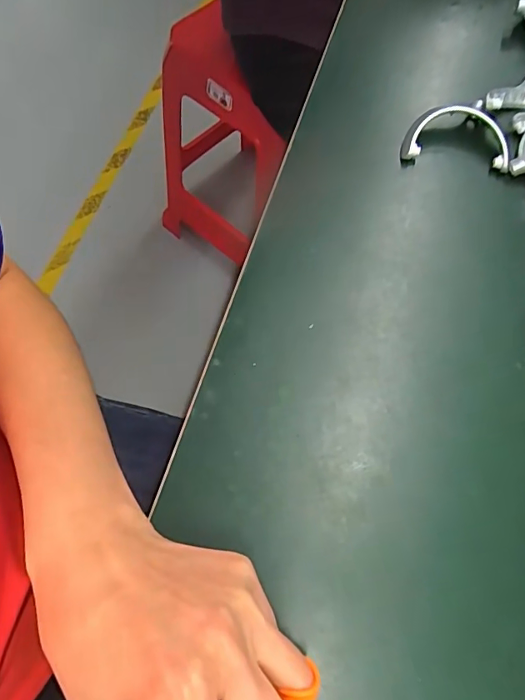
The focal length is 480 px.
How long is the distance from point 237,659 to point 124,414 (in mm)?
350

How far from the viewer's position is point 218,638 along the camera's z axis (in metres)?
0.17

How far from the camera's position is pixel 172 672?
15.5cm

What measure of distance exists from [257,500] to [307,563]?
39 millimetres

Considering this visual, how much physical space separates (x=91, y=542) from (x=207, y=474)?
6.7 centimetres

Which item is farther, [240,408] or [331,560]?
[240,408]

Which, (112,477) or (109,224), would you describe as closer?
(112,477)

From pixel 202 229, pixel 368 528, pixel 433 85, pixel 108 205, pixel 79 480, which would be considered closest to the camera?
pixel 79 480

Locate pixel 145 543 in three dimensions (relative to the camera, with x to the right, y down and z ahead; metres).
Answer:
(-0.050, 0.083, 0.207)

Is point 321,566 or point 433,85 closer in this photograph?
point 321,566

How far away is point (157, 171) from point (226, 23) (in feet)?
1.62

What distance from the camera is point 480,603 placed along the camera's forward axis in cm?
23.4

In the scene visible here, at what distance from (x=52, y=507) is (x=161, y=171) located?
1.11 m

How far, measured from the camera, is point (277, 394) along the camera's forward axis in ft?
0.88

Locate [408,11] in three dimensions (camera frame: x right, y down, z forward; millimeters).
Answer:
(132, -305, 434)

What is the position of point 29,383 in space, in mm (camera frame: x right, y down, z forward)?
(-125, 18, 259)

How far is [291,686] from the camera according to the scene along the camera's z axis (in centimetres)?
18.4

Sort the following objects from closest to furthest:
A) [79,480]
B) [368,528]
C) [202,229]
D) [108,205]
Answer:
[79,480]
[368,528]
[202,229]
[108,205]

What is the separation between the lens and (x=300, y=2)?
2.011 ft

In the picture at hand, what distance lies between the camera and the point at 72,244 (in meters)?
1.19

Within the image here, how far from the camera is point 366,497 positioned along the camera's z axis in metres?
0.25

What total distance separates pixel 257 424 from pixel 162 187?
1.06 meters

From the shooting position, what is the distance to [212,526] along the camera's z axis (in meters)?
0.24
